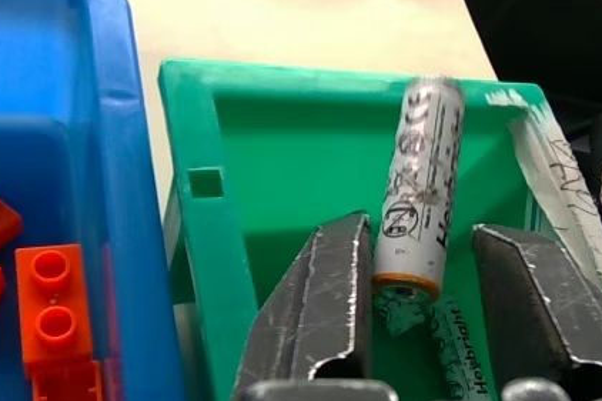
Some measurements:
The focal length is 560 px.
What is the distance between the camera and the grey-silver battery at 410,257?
10 centimetres
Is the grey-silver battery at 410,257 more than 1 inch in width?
No
